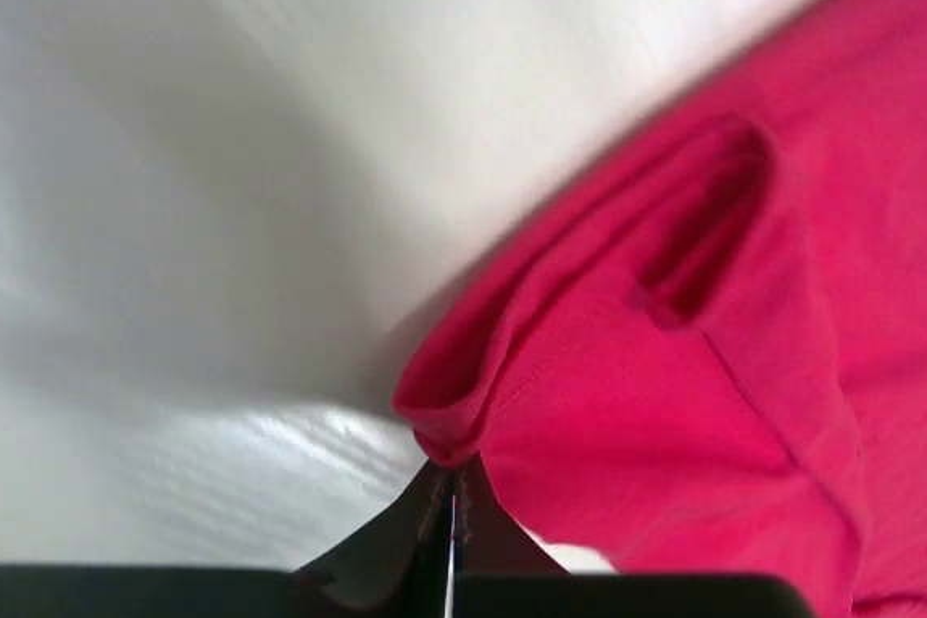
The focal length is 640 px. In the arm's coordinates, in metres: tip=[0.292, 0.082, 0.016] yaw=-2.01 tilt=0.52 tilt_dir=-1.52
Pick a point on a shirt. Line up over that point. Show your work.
Shirt: at (690, 396)
Going straight down, the gripper lands at: (441, 436)
Gap right in the picture ≈ 0.073 m
Gap up in the picture ≈ -0.008 m, after correcting for the viewing angle (in raw pixels, the point is above the landing spot)
Picture right, in the arm's axes = (cos(yaw), sin(yaw)) = (cos(-2.01), sin(-2.01)) = (-0.425, -0.905)
Picture up, in the arm's axes = (-sin(yaw), cos(yaw)) = (0.905, -0.425)
Move = gap right × picture right + gap up × picture up = 0.073 × (-0.425, -0.905) + (-0.008) × (0.905, -0.425) = (-0.038, -0.063) m
Goal = tip + move = (0.292, 0.082) + (-0.038, -0.063) = (0.254, 0.019) m
Distance to move = √((-0.038)² + (-0.063)²) = 0.074 m
Lined up already (within 0.02 m)? 0.074 ≥ 0.02, so no
